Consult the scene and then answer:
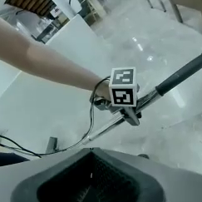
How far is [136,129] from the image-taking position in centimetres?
65.2

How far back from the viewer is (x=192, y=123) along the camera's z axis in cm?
48.6

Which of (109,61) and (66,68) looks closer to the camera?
(66,68)

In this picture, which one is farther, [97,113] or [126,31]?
[126,31]

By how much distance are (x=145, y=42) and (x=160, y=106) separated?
0.71 m

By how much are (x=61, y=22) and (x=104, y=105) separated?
4.58 metres

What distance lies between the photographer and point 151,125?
61.1 centimetres

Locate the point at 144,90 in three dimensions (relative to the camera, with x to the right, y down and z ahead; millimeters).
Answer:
(270, -64, 765)

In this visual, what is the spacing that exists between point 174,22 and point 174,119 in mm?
972

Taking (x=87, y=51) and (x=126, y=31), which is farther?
(x=126, y=31)

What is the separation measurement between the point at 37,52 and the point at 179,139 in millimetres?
613

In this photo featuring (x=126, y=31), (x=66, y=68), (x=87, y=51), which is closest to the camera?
(x=66, y=68)

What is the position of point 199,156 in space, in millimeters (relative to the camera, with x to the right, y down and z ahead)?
(377, 218, 401)

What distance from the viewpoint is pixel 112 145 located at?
68.3 centimetres

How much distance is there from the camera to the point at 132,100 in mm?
298

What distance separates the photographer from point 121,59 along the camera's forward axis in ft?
3.82

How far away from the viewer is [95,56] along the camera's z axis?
3.308 ft

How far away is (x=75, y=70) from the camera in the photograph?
33.4 centimetres

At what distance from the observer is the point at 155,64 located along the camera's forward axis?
823 millimetres

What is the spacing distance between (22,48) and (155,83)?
0.71 metres

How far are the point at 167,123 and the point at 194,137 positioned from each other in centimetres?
13.9

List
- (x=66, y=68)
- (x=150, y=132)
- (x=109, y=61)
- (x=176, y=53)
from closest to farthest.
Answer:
(x=66, y=68)
(x=150, y=132)
(x=176, y=53)
(x=109, y=61)

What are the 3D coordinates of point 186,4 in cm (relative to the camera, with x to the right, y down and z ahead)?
(59.6, -62.8, 62.0)
